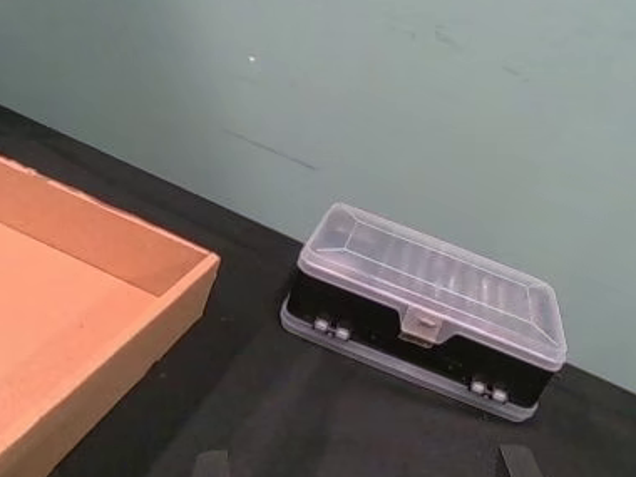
### Answer this for the image: the surface at x=97, y=298 closer to the camera than the surface at x=263, y=280? Write 1 for yes and 0 for no.
1

### I need the actual distance from the surface at x=261, y=283 to the surface at x=432, y=107, not the on-screen one. [centimeters] Round it.
Around 35 centimetres.

### Which one is less deep in the scene, the surface at x=417, y=153 or the surface at x=261, y=283?
The surface at x=261, y=283.

### Can you see whether the surface at x=605, y=451 or the surface at x=432, y=107 is farther from the camera?
The surface at x=432, y=107.

